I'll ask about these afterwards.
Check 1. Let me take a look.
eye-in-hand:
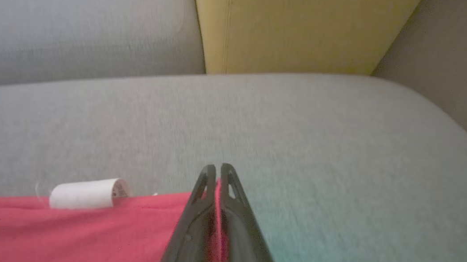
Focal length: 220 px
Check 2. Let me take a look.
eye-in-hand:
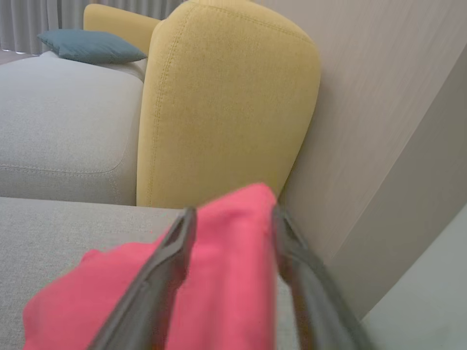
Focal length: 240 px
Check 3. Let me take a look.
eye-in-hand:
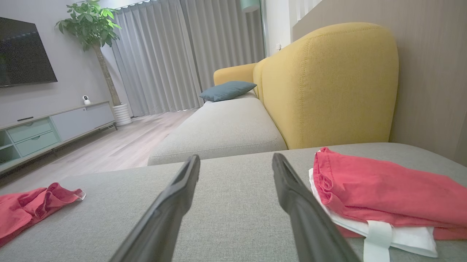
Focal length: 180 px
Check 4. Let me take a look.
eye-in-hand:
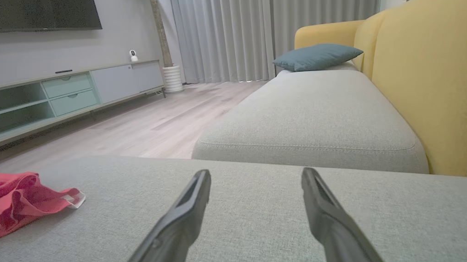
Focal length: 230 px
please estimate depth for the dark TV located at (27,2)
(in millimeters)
2054 mm
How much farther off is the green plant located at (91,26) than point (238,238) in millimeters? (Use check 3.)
2477 mm
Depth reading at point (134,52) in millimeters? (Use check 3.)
3517 mm
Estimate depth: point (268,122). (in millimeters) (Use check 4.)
590 mm
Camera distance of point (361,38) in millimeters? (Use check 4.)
1693 mm
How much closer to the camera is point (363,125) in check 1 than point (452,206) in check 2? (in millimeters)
203 mm
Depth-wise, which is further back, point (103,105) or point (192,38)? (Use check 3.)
point (192,38)
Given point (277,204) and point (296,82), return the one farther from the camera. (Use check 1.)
point (296,82)
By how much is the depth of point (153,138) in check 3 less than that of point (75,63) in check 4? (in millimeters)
348 mm
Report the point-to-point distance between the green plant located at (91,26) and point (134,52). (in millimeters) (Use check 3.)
853 mm
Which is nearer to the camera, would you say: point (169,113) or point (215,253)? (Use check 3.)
point (215,253)
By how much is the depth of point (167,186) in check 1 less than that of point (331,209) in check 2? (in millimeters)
279 mm
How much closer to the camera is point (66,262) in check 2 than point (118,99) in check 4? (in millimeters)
2344 mm
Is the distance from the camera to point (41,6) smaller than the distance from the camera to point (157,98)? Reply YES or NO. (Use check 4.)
YES
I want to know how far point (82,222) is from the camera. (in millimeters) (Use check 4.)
266 mm
